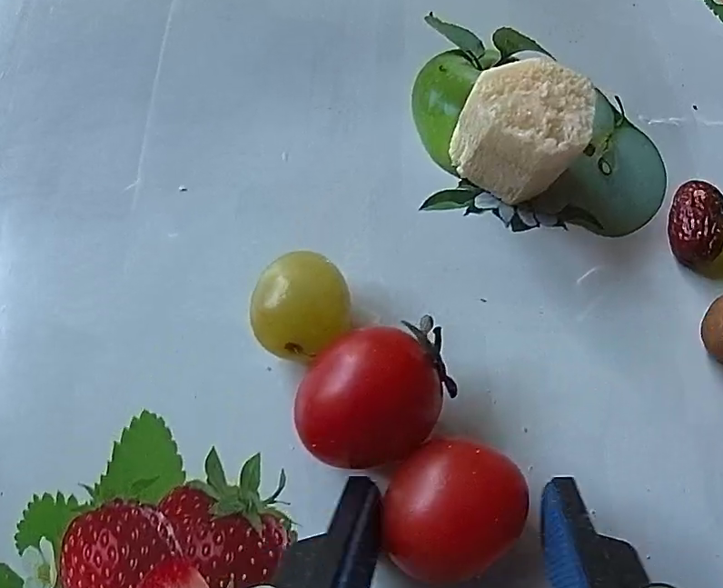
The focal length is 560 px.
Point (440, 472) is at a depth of 4in.
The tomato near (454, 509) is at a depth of 4in.
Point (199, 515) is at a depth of 5in.
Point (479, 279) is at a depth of 6in.
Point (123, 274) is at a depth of 6in.
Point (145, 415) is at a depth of 5in.
